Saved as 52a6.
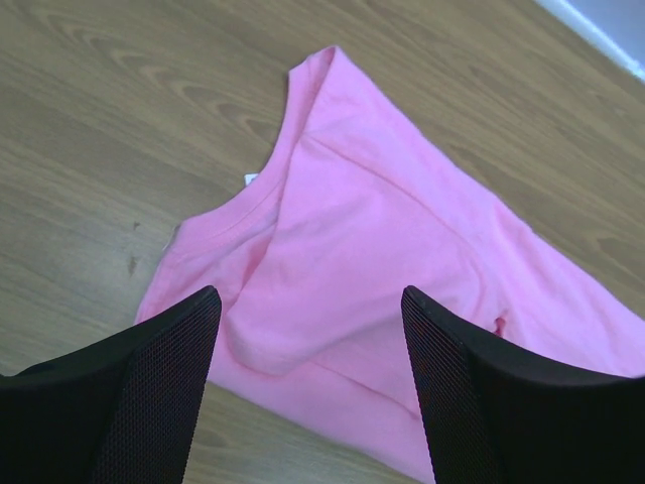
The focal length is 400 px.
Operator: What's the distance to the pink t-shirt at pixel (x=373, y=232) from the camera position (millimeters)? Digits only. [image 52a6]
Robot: 298
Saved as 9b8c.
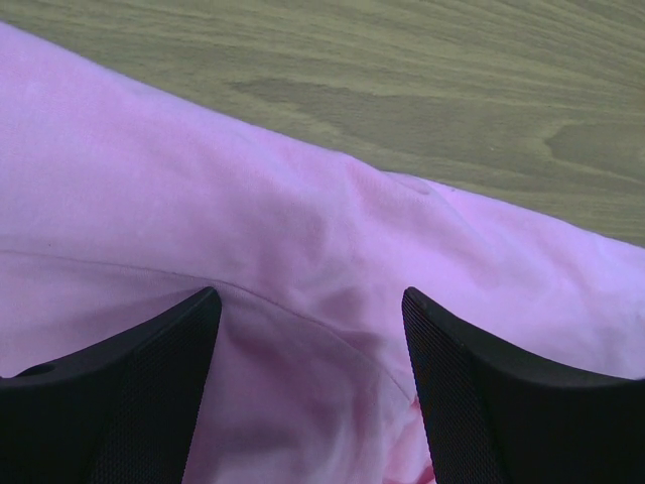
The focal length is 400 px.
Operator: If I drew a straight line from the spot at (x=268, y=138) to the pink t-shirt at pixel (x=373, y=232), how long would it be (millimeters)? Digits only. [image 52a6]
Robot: 106
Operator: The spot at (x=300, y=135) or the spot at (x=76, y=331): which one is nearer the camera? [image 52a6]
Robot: spot at (x=76, y=331)
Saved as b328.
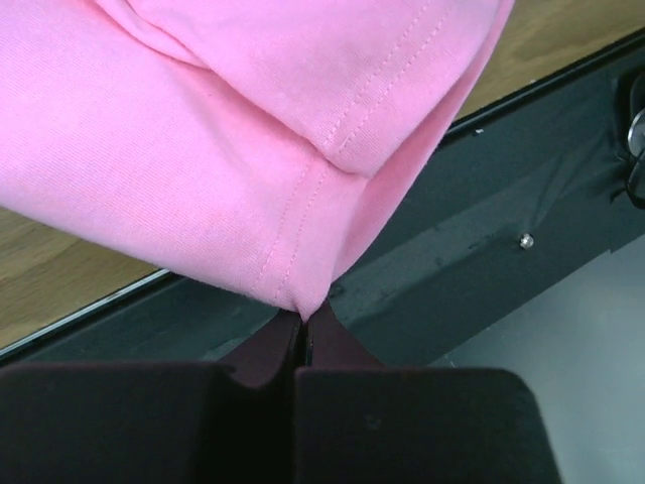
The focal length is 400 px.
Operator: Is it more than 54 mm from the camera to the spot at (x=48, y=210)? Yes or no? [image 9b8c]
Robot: Yes.
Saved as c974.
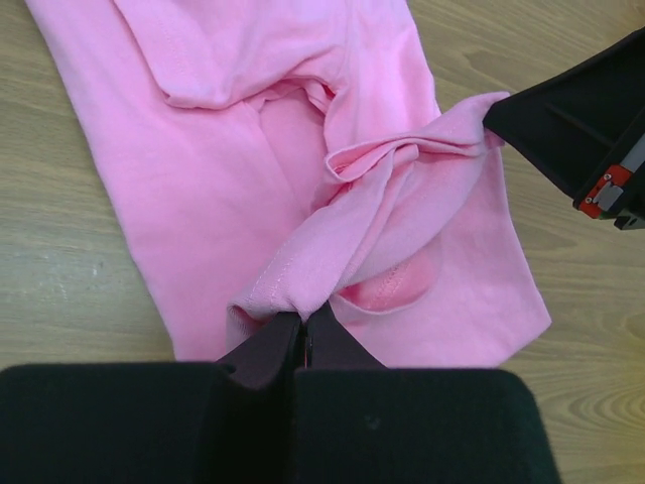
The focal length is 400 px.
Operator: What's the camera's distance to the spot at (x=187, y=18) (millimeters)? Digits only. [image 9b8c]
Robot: 152
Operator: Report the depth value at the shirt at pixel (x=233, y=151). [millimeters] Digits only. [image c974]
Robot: 228
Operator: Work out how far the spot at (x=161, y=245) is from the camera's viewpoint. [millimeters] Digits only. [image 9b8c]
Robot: 138
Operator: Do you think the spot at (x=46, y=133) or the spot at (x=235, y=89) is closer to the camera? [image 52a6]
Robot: spot at (x=46, y=133)
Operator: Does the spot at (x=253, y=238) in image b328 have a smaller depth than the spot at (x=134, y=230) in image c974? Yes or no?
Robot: Yes.
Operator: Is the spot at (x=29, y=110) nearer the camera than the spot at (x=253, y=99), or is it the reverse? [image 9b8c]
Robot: spot at (x=29, y=110)
